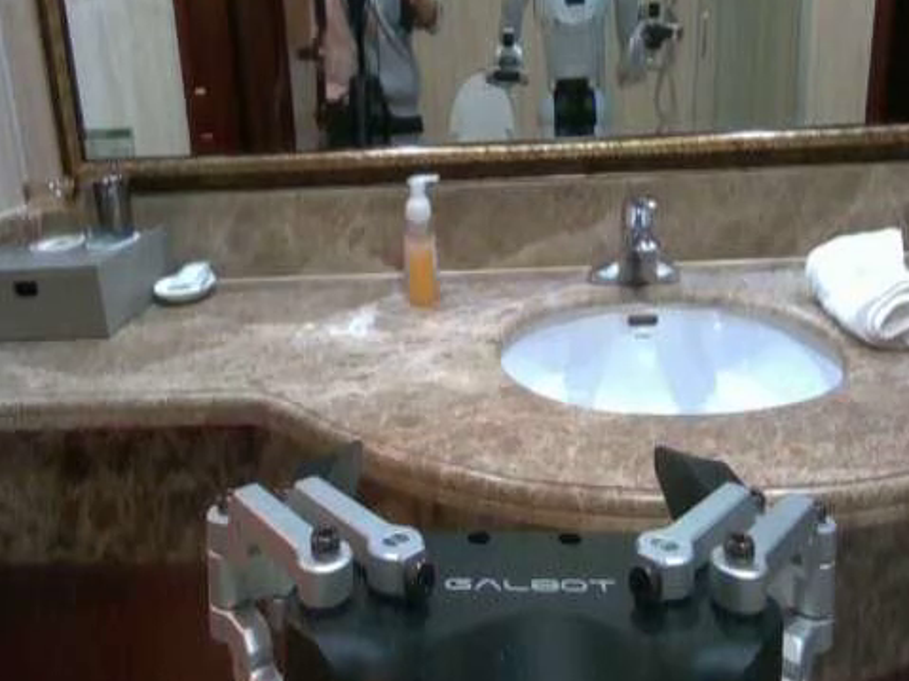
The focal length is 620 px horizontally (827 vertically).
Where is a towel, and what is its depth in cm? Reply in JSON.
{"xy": [881, 291], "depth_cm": 69.0}
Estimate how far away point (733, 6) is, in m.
2.770
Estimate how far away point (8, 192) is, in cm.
85.2
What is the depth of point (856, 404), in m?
0.586
